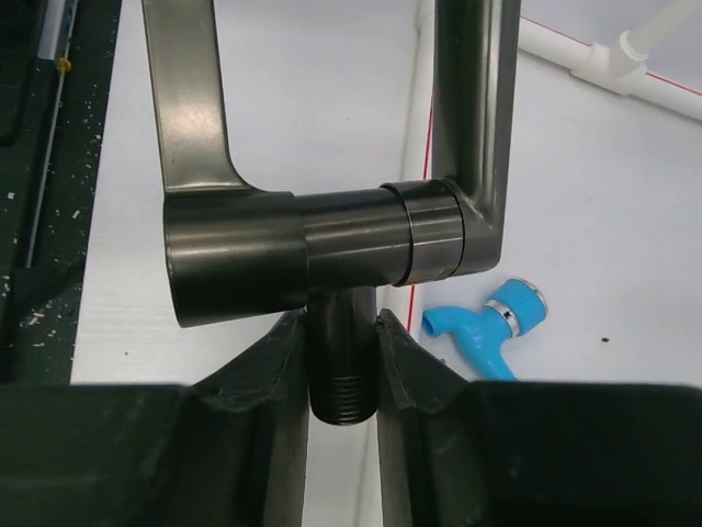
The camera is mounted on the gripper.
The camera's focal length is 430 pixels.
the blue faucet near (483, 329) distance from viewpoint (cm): 29.9
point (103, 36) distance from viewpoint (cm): 31.8
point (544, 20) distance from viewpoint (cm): 45.7
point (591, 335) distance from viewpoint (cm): 35.2
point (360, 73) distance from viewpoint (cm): 36.5
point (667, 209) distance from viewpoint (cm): 42.3
